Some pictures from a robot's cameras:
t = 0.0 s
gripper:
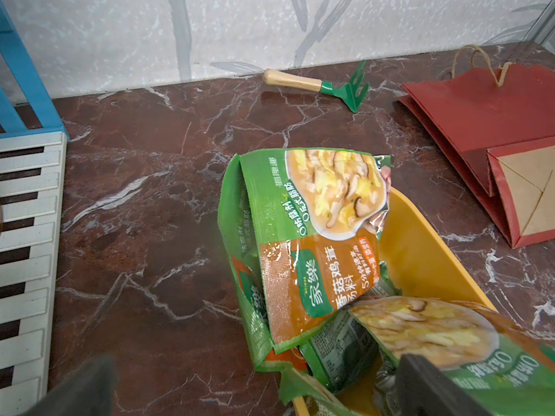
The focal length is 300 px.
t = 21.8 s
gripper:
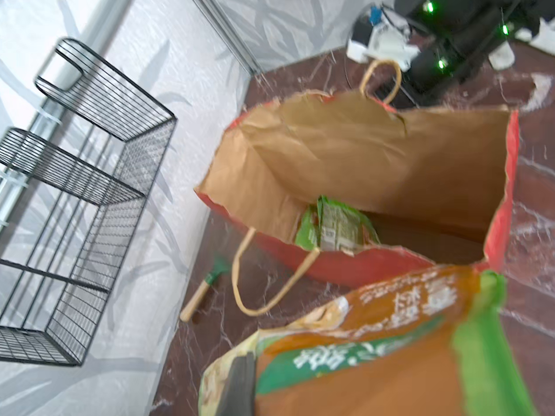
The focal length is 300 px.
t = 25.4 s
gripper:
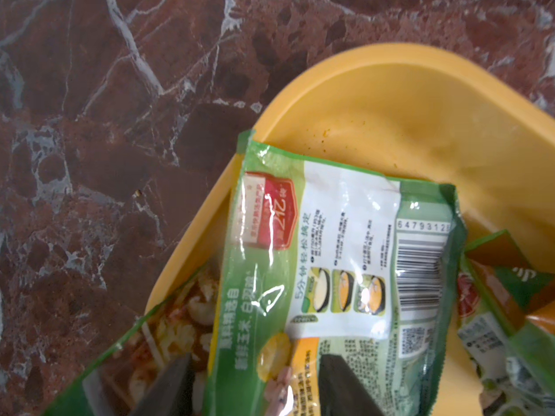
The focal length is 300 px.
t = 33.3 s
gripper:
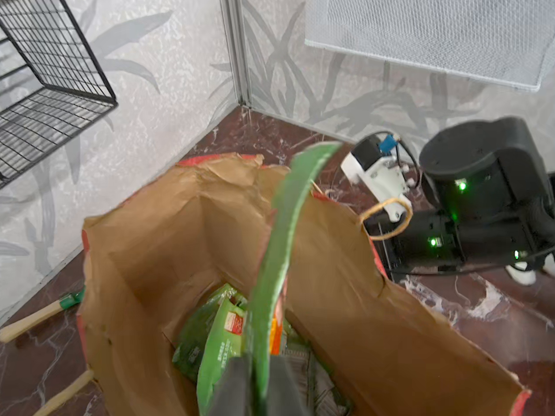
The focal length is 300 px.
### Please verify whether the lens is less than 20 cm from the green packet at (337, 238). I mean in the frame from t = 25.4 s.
yes

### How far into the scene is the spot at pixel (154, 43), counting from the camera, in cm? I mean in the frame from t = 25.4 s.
around 16.0 cm

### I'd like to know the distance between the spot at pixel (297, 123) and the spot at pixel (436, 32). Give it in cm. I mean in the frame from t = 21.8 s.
around 17.4 cm

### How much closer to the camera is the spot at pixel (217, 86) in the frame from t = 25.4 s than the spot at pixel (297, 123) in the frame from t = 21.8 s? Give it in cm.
24.1 cm

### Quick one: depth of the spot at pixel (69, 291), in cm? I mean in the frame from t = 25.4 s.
around 18.3 cm

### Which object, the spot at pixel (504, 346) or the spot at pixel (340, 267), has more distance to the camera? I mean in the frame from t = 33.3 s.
the spot at pixel (504, 346)

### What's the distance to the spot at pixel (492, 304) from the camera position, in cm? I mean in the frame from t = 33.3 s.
around 45.5 cm

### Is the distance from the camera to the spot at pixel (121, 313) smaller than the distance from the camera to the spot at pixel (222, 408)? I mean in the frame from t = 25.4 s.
no

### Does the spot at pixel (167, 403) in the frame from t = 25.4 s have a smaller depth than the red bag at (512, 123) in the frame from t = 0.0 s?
yes

